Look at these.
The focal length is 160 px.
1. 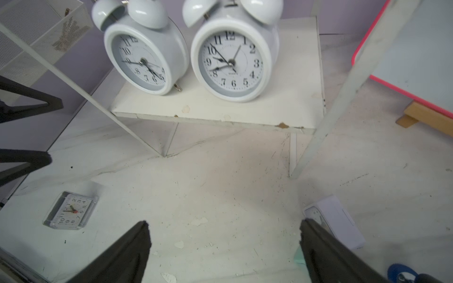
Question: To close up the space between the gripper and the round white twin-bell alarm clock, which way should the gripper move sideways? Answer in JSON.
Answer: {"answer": "left"}

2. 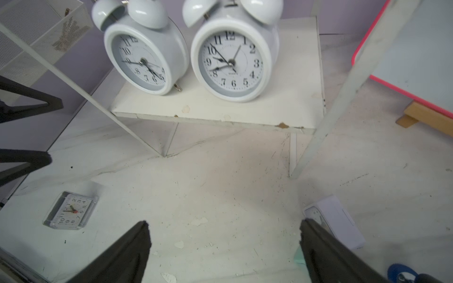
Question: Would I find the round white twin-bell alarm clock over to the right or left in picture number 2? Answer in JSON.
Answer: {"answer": "left"}

